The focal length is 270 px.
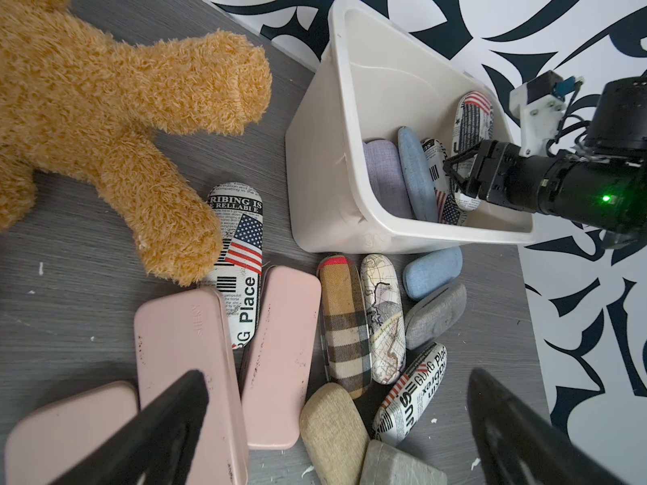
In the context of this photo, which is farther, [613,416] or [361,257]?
[613,416]

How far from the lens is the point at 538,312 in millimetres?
718

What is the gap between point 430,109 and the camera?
415 mm

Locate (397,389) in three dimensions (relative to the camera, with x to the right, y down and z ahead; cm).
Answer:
(9.2, 17.0, 34.0)

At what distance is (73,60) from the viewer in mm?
193

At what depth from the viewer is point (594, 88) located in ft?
1.645

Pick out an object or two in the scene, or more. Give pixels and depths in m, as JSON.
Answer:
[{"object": "flag-print case", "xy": [240, 260], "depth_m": 0.279}, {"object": "blue-grey case", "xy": [416, 176], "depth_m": 0.371}]

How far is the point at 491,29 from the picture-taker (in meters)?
0.426

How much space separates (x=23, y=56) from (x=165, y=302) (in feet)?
0.602

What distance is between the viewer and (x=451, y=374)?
18.17 inches

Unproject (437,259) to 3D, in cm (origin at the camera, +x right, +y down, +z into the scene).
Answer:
(18.9, 2.6, 44.5)

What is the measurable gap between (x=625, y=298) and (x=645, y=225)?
0.562 meters

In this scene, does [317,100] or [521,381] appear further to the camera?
[521,381]

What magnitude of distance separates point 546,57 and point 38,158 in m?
0.704

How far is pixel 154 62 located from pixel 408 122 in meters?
0.352

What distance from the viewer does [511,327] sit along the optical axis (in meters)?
0.604

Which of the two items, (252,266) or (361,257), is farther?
(361,257)

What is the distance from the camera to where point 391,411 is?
0.318 m
